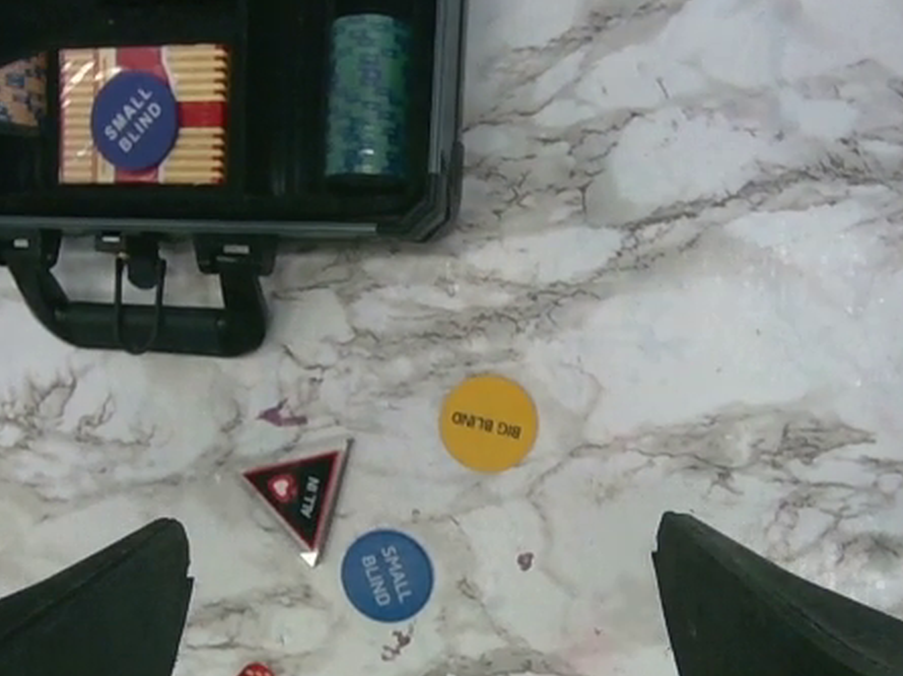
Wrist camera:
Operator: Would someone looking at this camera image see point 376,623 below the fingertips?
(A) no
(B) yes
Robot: (B) yes
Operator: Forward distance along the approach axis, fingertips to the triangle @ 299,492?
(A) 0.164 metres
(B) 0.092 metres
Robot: (A) 0.164 metres
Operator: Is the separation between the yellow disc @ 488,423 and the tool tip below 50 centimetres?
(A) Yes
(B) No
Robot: (A) Yes
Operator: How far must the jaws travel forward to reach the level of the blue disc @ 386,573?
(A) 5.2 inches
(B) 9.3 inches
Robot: (A) 5.2 inches
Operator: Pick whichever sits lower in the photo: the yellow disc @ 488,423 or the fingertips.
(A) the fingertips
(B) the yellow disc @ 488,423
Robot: (A) the fingertips
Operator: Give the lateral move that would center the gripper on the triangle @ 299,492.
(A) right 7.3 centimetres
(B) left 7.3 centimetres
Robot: (B) left 7.3 centimetres
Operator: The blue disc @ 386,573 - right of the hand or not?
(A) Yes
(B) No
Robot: (B) No
